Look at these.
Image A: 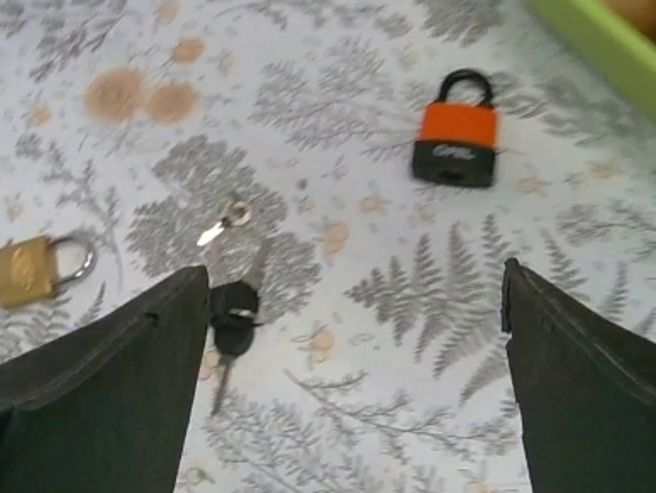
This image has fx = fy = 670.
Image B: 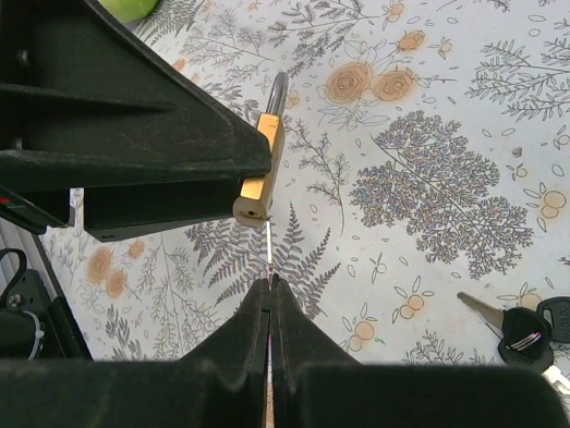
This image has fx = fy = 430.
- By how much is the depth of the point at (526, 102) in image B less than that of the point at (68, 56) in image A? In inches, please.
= 7.0
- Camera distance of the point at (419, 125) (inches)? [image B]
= 11.9
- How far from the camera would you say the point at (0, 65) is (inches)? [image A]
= 18.0
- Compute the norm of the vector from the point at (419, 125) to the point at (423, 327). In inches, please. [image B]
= 5.5
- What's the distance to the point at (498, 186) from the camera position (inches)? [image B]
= 10.2
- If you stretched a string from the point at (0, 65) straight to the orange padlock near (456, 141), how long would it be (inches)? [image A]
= 12.6
